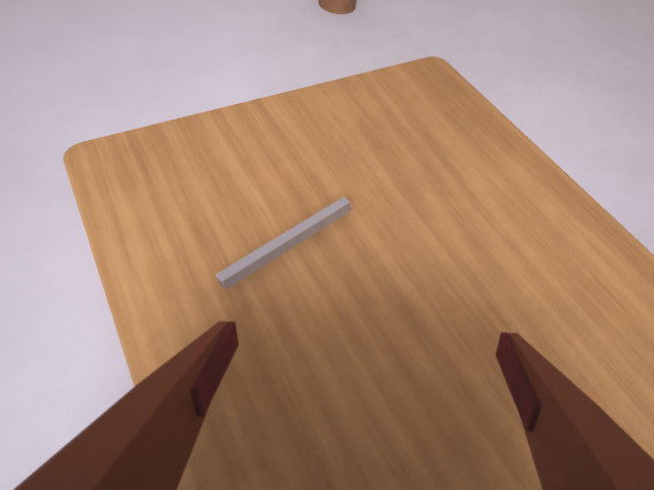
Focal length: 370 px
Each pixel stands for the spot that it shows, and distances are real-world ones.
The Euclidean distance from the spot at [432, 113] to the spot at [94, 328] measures 19.3 cm.
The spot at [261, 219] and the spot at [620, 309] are 16.4 cm apart.
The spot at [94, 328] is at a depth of 14.1 cm.
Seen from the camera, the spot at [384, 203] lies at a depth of 17.7 cm.
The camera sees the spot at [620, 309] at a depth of 15.3 cm.
